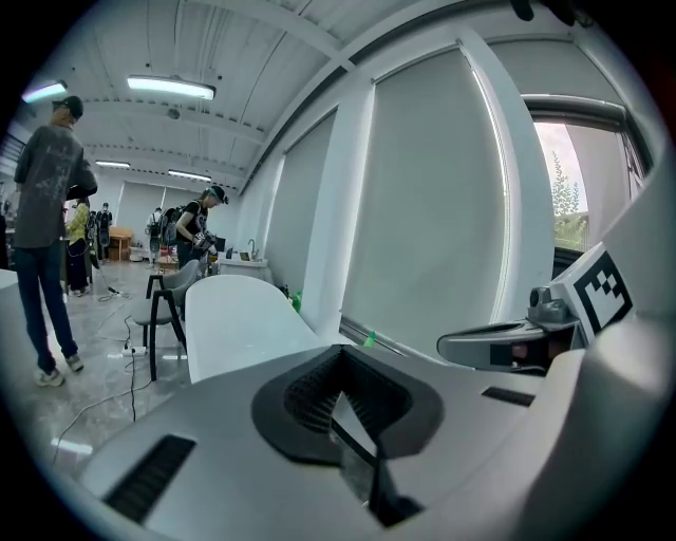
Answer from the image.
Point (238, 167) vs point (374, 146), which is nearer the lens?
Point (374, 146), I think.
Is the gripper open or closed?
Hard to tell from this view
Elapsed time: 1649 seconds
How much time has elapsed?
The elapsed time is 1649 seconds.
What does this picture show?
A fisheye view from a gripper device shows a bright room with several people, a white table, a chair and tall windows covered by blinds.
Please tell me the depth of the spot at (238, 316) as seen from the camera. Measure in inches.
The depth is 42.7 inches.
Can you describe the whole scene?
This is a wide, distorted view of a large white room with ceiling lights, a shiny floor and tall windows with pale blinds, one of them partly uncovered. Several people stand on the left and farther back, some wearing gear on their heads or backs. A grey device with a black and white square marker fills the foreground, with a white table and a grey chair just beyond it.
